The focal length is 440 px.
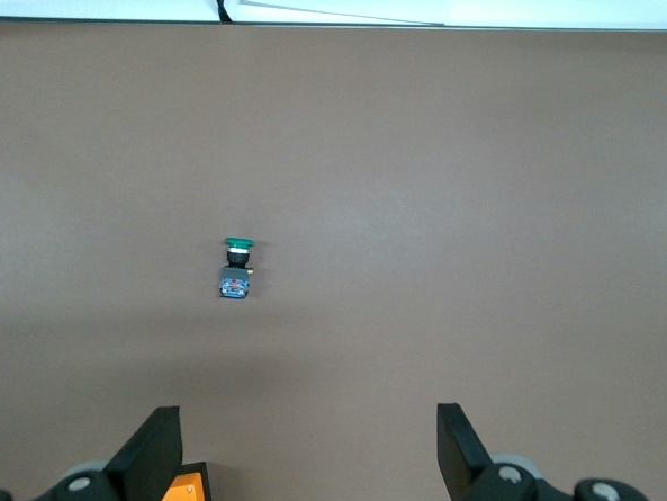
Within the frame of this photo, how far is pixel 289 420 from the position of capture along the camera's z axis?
1.958 ft

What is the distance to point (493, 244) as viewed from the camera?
2.019 ft

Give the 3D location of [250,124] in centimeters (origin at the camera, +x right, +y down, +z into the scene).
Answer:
(-11.4, -17.3, 60.1)

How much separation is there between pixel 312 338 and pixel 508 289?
28.7cm

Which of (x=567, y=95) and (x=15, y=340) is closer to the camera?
(x=15, y=340)

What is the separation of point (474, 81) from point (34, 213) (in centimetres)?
63.4

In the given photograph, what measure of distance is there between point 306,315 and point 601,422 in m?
0.454

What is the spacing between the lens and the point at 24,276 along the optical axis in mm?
583

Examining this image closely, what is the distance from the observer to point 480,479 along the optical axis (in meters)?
0.104

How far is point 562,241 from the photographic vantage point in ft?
2.036

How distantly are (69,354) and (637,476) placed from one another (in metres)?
0.820

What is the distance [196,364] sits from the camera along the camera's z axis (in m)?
0.592

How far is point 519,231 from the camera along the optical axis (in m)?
0.618

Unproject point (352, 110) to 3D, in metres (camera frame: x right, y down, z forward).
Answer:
(0.027, -0.195, 0.609)

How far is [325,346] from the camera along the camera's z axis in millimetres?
601

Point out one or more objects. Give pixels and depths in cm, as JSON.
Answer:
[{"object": "green-capped button", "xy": [235, 269], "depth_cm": 56.9}]
